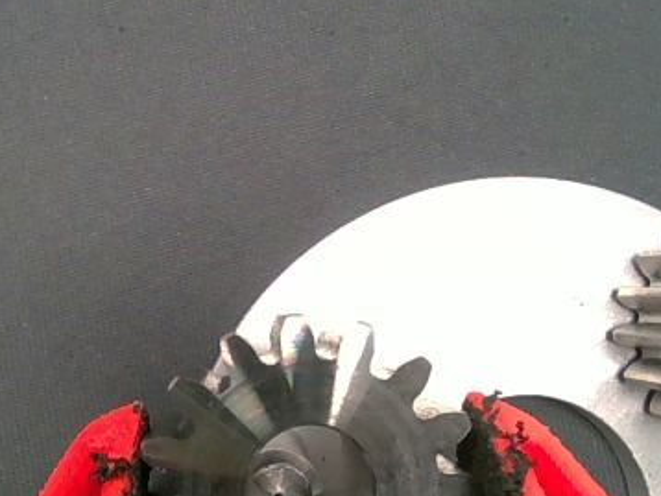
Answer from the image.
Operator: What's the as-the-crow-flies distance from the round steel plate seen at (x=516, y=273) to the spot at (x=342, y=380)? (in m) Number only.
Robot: 0.074
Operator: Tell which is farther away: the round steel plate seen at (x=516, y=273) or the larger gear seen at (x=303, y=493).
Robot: round steel plate
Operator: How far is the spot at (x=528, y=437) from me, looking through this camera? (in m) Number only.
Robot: 0.087
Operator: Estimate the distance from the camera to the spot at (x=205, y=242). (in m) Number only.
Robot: 0.149
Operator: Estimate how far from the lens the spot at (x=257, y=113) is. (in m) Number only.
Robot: 0.152
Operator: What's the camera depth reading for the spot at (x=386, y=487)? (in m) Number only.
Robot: 0.086
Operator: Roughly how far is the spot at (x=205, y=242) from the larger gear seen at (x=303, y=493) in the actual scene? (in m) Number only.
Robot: 0.074
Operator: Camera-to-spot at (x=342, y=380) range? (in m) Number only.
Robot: 0.087
